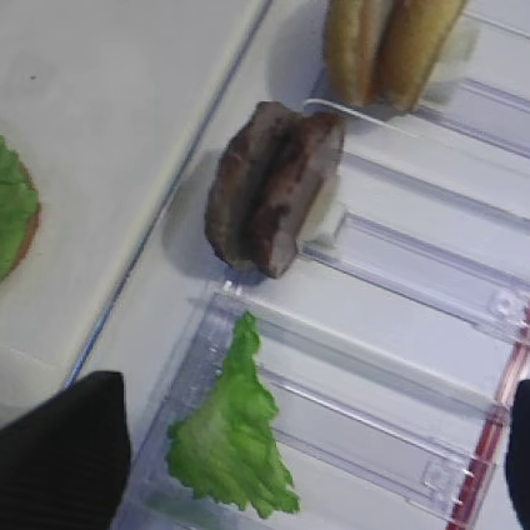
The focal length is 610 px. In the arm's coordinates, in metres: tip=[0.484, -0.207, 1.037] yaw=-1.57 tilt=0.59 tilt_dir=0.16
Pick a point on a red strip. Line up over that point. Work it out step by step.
Red strip: pixel (519, 359)
Going straight down, the gripper lands at: (363, 406)
Error right in the image ~ 0.089 m
Error up in the image ~ 0.027 m
Image right, in the arm's axes = (cos(yaw), sin(yaw)) = (cos(-1.57), sin(-1.57)) = (0.001, -1.000)
Image up, in the arm's axes = (-sin(yaw), cos(yaw)) = (1.000, 0.001)
Move = error right * image right + error up * image up = 0.089 * (0.001, -1.000) + 0.027 * (1.000, 0.001) = (0.027, -0.089) m
Goal = tip + move = (0.484, -0.207) + (0.027, -0.089) = (0.511, -0.296) m
Distance to move = sqrt(0.027**2 + (-0.089)**2) = 0.093 m
Already lined up (within 0.02 m)? 0.093 >= 0.02, so no
